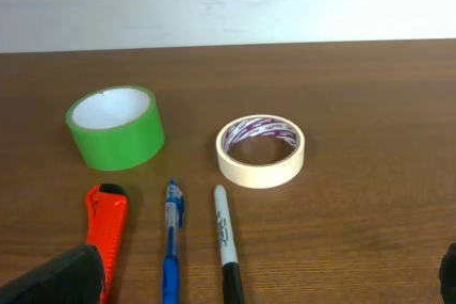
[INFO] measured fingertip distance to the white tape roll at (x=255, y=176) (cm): 23.0
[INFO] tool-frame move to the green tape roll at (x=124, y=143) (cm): 14.7 to the left / 8.0 down / 22.9 forward
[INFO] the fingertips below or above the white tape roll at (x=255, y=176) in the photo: below
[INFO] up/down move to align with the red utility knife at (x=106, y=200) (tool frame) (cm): 11.0 down
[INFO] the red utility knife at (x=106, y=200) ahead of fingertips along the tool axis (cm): 17.8
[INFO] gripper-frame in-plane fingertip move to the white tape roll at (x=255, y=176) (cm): 1.9 to the left / 10.2 down
